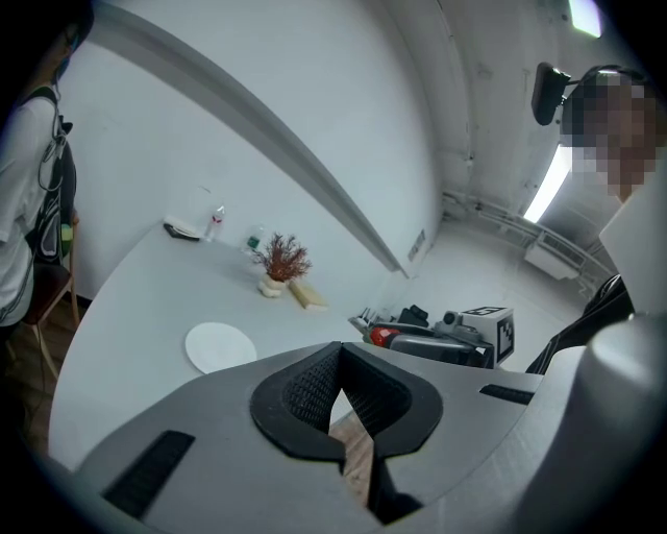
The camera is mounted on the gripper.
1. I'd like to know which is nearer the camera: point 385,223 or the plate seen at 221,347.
The plate seen at 221,347.
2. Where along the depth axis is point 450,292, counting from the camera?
255.3 centimetres.
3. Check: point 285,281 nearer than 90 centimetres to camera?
Yes.
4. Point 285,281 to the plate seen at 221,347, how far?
38.8 centimetres.
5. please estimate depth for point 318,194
109.9 centimetres.
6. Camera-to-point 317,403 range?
7.5 centimetres.
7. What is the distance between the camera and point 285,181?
90.3 centimetres.
